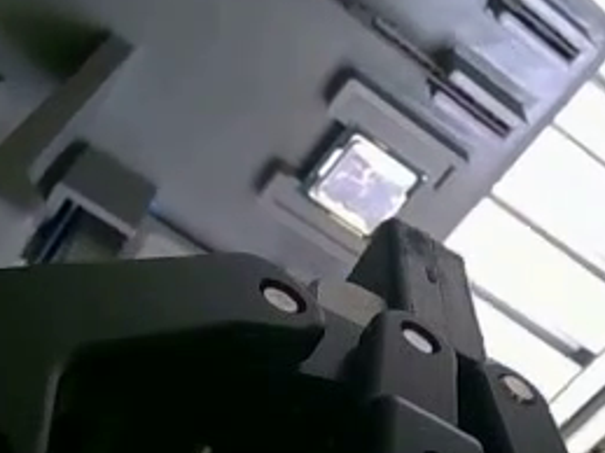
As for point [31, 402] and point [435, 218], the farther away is point [435, 218].
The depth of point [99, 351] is 89 millimeters.
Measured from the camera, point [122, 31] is 354 millimeters away.
